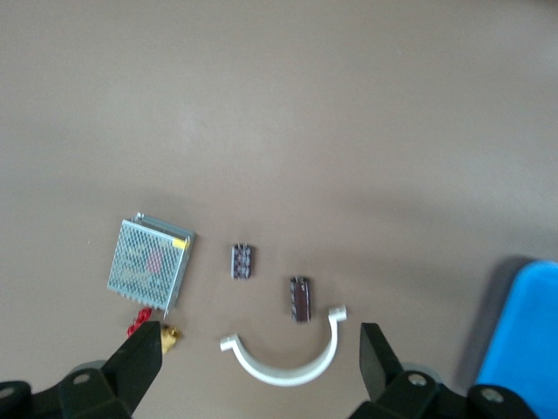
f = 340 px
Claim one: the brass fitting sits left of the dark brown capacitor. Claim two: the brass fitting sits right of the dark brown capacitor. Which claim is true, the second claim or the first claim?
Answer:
the first claim
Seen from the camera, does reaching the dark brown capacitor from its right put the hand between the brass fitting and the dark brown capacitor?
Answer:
no
